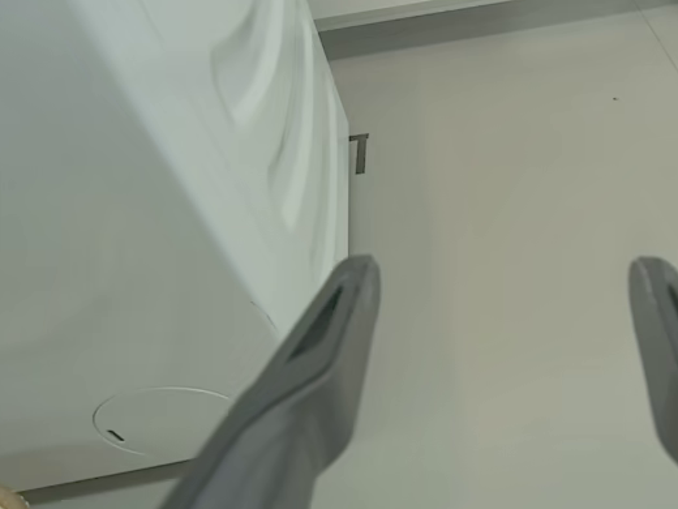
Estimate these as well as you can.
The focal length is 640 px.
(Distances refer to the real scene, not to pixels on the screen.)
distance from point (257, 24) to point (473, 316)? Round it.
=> 0.31 m
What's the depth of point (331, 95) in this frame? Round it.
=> 0.71 m
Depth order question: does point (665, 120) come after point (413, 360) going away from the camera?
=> yes
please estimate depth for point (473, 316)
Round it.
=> 0.58 m
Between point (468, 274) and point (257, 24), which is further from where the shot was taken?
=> point (468, 274)
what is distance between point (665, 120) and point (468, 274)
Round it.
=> 0.32 m
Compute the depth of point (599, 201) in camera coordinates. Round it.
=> 0.64 m
